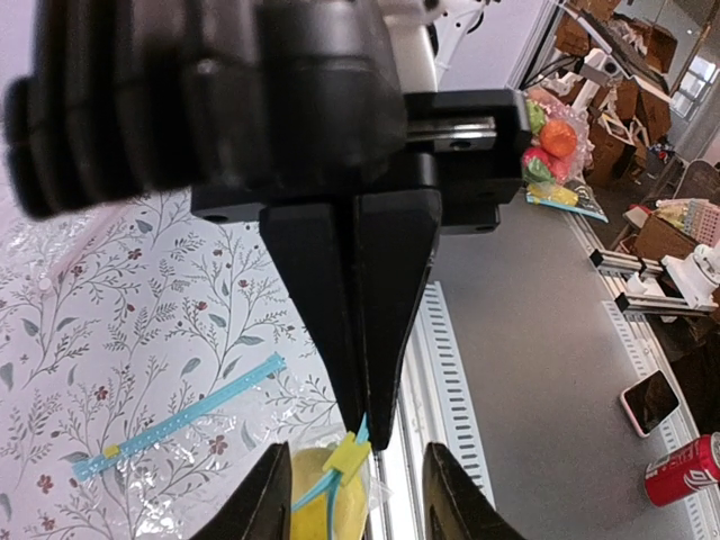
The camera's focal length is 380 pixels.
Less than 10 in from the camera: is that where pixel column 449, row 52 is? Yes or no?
No.
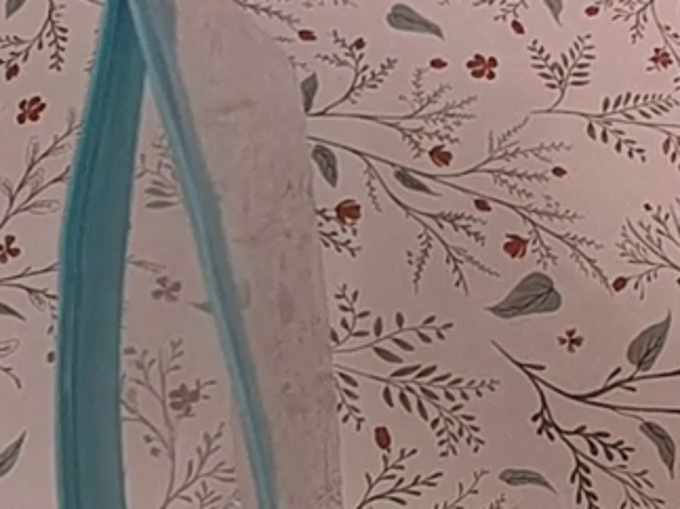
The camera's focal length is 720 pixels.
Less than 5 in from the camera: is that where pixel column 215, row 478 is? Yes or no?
No.
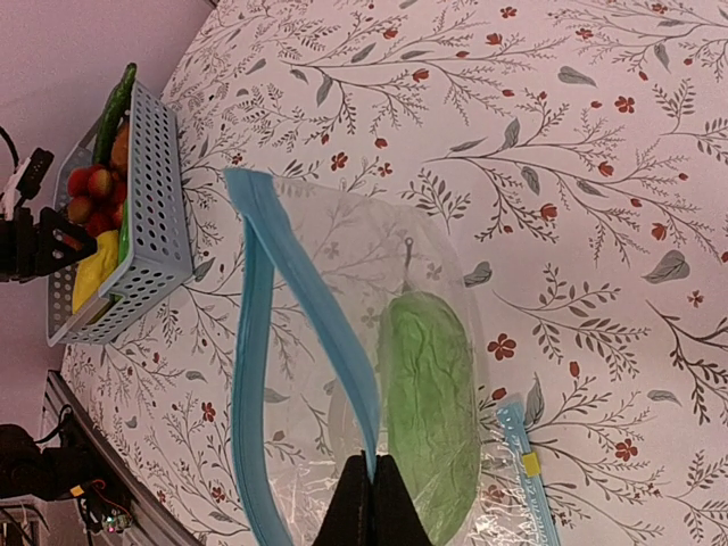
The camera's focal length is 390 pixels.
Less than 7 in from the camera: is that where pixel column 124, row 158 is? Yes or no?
No.
